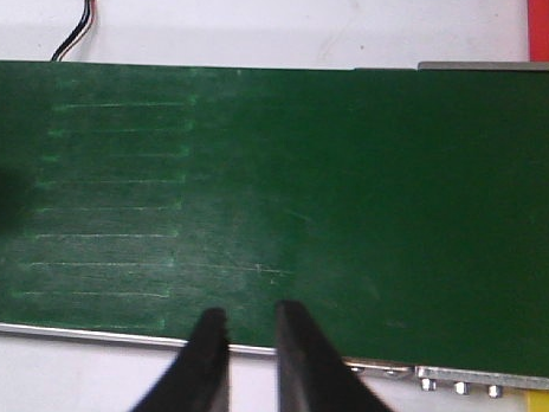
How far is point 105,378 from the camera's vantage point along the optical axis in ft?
1.107

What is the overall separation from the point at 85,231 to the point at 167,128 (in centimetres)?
6.9

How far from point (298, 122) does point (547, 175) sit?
0.122 m

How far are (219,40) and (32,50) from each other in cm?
13.7

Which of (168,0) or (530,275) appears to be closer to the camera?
(530,275)

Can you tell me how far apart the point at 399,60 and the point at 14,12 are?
0.284 meters

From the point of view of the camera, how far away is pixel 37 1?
430 mm

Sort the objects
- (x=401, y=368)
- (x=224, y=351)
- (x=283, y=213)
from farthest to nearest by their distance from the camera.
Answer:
(x=283, y=213) → (x=401, y=368) → (x=224, y=351)

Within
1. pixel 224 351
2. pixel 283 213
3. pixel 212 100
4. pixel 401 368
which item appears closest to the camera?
pixel 224 351

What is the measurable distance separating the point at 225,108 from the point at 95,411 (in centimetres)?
18.7

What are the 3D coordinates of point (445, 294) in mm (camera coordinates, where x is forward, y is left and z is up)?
(271, -78, -40)

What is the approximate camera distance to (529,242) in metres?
0.276

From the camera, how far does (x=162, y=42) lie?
16.10 inches

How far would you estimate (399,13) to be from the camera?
0.400m

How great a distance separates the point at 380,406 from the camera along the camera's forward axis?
7.8cm

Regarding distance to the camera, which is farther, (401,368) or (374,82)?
(374,82)

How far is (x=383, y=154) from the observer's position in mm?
295

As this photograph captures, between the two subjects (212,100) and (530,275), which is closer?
(530,275)

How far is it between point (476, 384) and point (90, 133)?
0.741 ft

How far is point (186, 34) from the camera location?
1.342ft

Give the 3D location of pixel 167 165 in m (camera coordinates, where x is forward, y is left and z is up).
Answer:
(0.303, 0.056, 0.021)

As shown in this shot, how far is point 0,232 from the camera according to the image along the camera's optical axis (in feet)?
0.977

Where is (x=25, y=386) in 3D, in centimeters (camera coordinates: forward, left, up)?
(33.9, 14.5, -10.5)
